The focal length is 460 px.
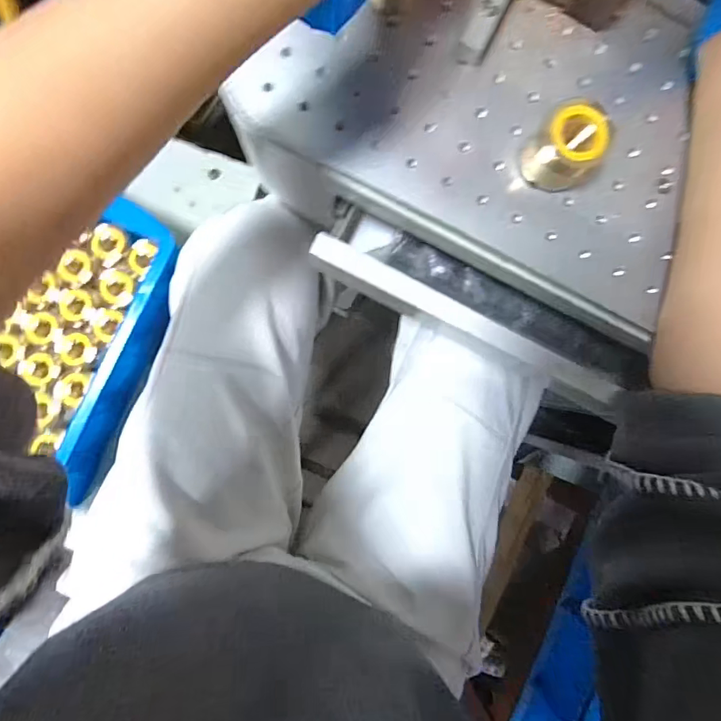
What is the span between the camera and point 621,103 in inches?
11.71

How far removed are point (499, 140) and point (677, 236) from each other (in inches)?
5.07

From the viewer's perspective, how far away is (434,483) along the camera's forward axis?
423 mm

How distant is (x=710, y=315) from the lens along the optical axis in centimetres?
27.5

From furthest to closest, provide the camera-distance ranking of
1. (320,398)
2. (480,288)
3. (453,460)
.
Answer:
(320,398)
(453,460)
(480,288)

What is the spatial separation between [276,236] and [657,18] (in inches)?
11.66

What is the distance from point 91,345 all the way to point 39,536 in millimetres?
374

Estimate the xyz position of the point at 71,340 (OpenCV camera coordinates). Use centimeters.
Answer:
(-30.6, -2.1, 48.1)

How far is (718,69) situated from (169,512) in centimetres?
49.1

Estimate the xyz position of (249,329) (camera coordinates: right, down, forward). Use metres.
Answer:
(-0.090, -0.025, 0.369)

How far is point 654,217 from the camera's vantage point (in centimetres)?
29.7

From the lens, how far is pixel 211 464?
389 millimetres

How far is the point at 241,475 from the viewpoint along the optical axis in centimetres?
41.2

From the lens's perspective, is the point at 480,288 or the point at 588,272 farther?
the point at 480,288

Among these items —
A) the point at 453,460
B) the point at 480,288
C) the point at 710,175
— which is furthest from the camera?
the point at 453,460

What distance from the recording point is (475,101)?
11.54 inches

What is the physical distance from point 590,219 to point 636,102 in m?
0.08

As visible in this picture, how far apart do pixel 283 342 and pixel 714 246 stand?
0.994 ft

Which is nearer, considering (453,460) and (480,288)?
(480,288)

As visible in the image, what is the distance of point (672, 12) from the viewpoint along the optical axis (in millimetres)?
294

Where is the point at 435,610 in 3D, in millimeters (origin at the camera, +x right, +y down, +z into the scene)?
(65, 218, 396)

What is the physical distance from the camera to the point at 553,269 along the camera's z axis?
0.30 metres

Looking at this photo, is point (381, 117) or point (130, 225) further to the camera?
point (130, 225)
